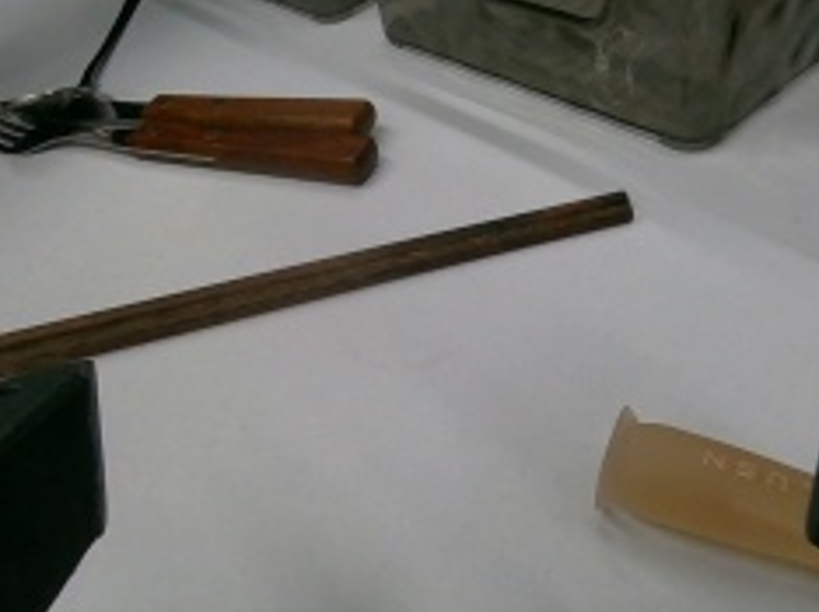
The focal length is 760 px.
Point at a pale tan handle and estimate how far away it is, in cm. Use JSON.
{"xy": [694, 484], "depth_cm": 13.9}
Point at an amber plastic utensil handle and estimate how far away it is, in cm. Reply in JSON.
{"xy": [309, 155], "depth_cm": 24.5}
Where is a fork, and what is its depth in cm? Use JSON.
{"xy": [246, 148], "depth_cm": 25.8}
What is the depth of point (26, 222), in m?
0.27
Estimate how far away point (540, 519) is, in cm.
15.2
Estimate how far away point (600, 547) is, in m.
0.14
